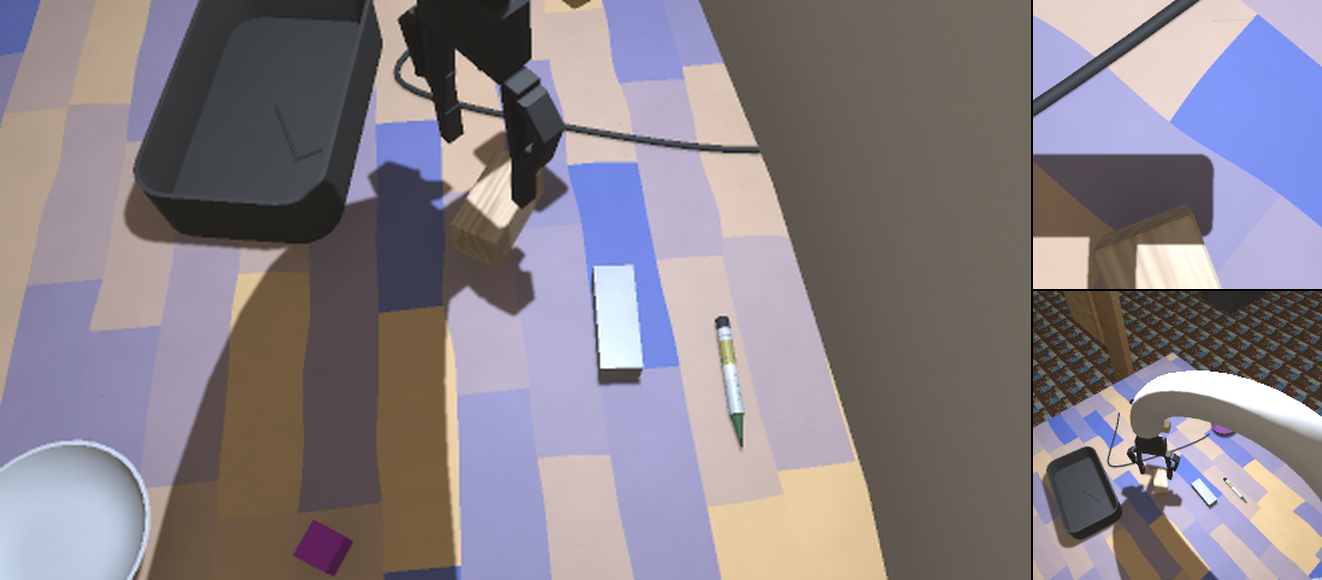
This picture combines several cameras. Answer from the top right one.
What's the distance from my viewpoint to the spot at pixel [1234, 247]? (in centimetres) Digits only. 20.0
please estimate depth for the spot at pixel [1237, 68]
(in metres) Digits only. 0.203
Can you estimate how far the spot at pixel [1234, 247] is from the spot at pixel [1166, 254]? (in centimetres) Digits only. 5.4
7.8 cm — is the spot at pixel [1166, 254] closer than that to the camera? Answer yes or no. no
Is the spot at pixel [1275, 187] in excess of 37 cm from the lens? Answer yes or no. no
